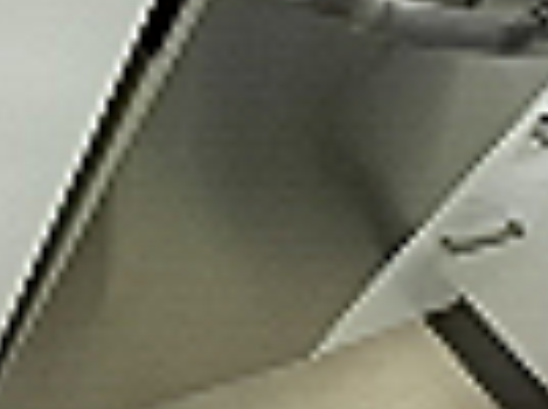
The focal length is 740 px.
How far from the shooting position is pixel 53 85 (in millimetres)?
466

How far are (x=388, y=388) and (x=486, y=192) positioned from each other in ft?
1.555

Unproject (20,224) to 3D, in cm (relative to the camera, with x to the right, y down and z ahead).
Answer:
(-19.3, 1.5, 56.0)

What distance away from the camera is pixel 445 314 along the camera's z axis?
1.609 metres

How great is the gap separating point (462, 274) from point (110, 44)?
1129 mm

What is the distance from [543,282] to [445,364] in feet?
0.877

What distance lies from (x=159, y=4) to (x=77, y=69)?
6.8 cm

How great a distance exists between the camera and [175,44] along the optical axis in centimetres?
48.9

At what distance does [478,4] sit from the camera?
2.158 ft

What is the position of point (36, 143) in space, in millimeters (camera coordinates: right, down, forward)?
(-163, -42, 500)

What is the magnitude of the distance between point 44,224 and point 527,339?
1.176m

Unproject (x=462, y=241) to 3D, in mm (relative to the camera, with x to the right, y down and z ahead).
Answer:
(309, 59, 1254)

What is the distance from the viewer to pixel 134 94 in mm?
507

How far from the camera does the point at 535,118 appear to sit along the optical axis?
1033mm

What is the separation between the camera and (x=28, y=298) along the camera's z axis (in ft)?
2.160

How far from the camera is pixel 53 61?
450 millimetres

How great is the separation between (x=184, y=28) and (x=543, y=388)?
126.1 centimetres

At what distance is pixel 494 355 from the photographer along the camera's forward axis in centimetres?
155.0
